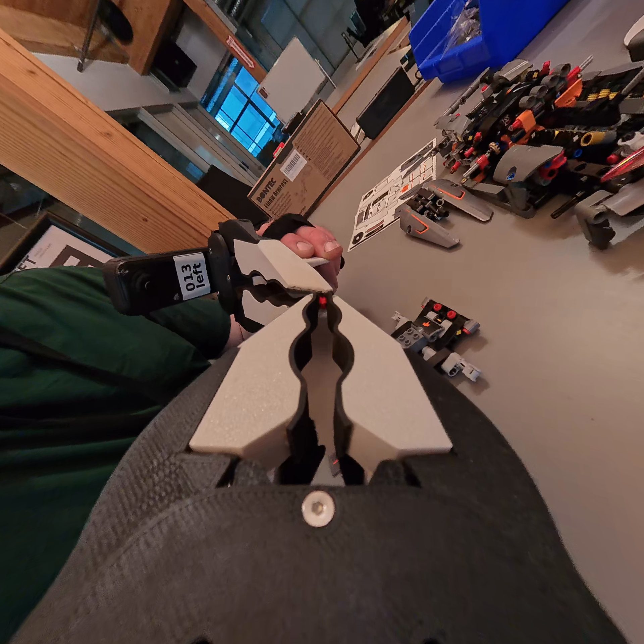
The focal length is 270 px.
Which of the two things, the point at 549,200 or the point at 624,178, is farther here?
the point at 549,200

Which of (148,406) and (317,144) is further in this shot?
(317,144)

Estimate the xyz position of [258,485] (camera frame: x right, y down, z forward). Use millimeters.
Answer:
(-13, 34, 56)

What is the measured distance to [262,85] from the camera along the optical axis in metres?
3.467

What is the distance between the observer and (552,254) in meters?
0.186

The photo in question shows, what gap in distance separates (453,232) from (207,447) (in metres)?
0.290

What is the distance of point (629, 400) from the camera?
0.405 ft

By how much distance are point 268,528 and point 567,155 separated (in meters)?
0.271

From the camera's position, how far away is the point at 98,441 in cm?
26.2

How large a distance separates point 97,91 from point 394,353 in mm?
4719

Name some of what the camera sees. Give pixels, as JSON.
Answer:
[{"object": "big half-built lego model", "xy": [557, 139]}]

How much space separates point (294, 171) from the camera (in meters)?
0.686

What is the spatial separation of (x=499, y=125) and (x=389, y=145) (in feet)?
1.226

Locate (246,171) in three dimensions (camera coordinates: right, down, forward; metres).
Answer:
(-1.390, -2.746, 4.943)

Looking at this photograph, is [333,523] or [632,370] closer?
[333,523]

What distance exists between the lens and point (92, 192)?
0.617m

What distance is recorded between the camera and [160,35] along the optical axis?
12.734 feet

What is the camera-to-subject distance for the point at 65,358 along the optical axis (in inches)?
10.80
